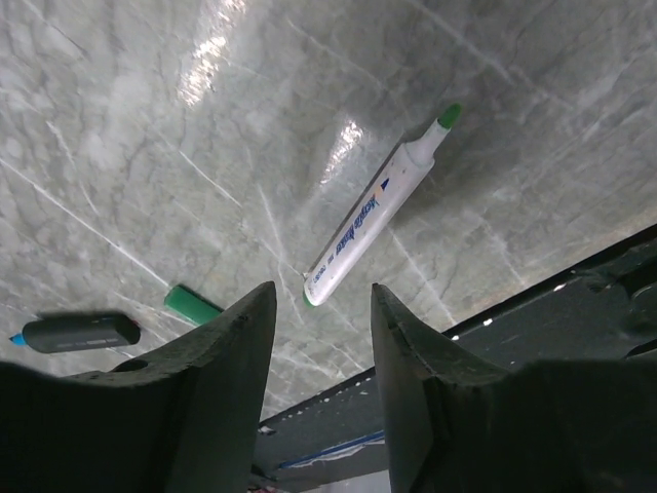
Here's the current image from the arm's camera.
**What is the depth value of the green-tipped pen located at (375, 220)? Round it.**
16 centimetres

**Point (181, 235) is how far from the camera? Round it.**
18 centimetres

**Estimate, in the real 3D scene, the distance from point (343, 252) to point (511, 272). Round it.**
7 centimetres

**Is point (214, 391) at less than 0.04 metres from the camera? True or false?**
False

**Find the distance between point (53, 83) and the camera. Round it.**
14 centimetres

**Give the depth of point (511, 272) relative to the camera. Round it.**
17 centimetres

